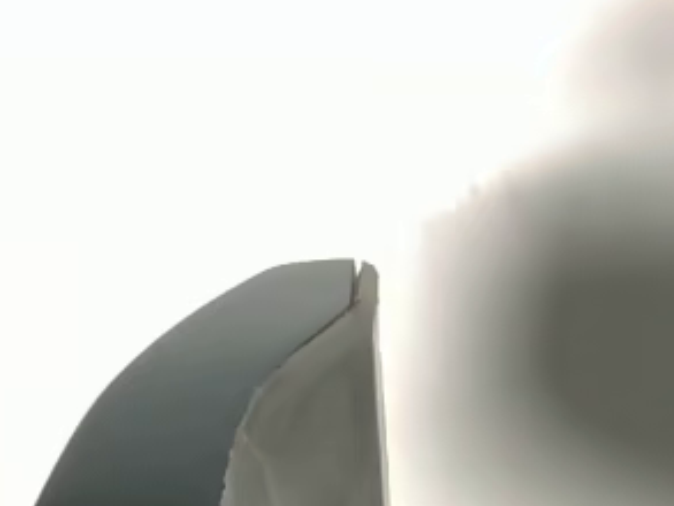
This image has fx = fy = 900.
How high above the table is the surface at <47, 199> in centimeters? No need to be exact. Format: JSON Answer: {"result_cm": 0}
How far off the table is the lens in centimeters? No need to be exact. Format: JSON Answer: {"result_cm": 22}
